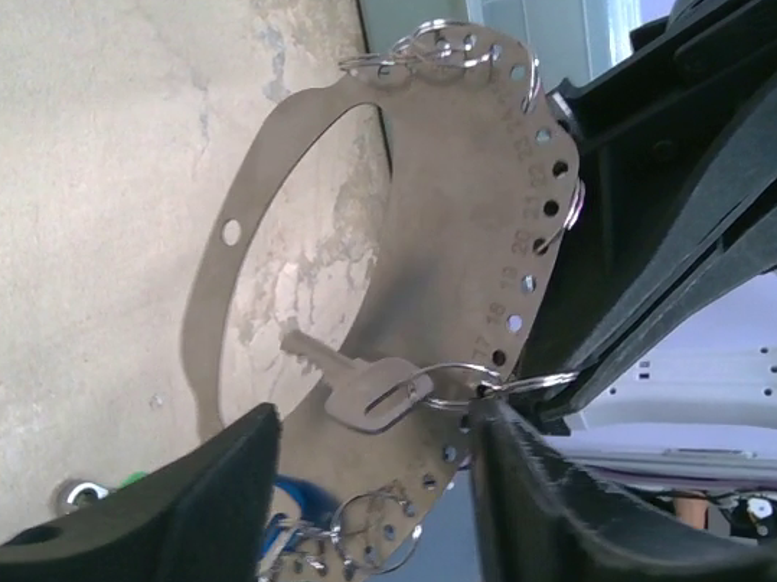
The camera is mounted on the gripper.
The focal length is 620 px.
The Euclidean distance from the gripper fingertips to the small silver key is 2.4 centimeters.
